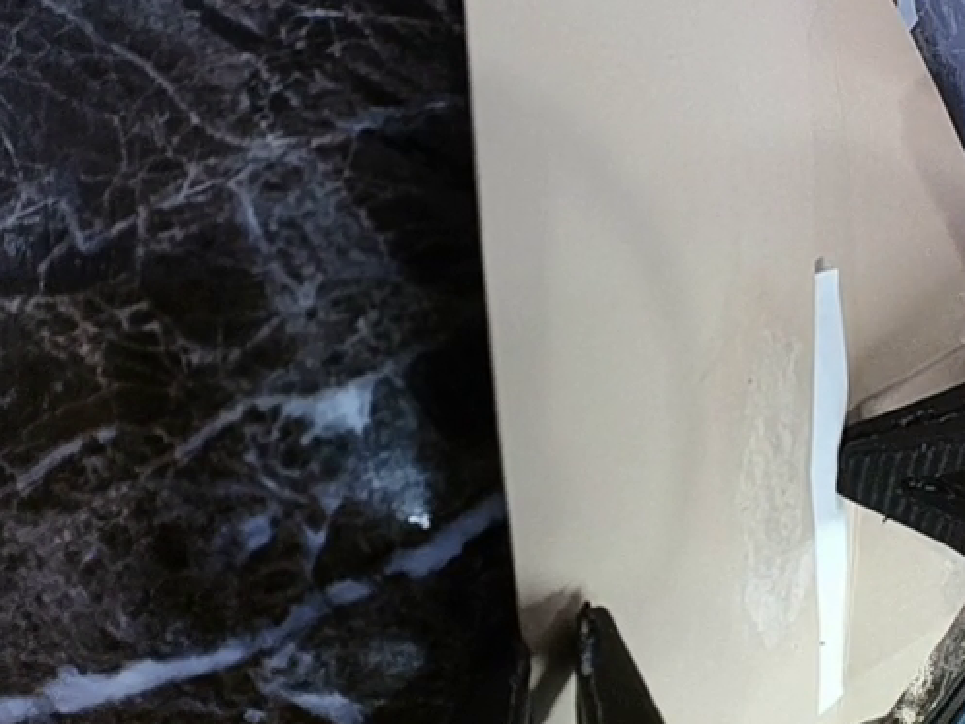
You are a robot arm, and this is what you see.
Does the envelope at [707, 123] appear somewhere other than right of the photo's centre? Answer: No
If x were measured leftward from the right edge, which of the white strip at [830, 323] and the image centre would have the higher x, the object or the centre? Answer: The centre
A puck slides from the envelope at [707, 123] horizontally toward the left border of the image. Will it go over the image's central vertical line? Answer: Yes
